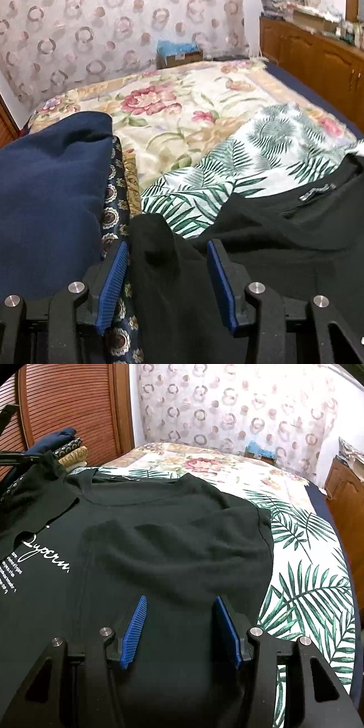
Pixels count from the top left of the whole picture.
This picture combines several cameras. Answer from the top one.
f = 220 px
Tell me the distance between point [256, 52] and the floral bedspread located at [172, 111]. Measure in inches. Leave out the unit.
64.3
What's the depth to the floral bedspread located at [172, 111] (inches)? Leave out the unit.
33.6
Pick the nearer of point [285, 27] and point [157, 286].
point [157, 286]
is point [314, 261] further away than 10 in from cam
(Y/N)
N
Is distance camera to point [256, 52] smaller than 100 in? (Y/N)
Y
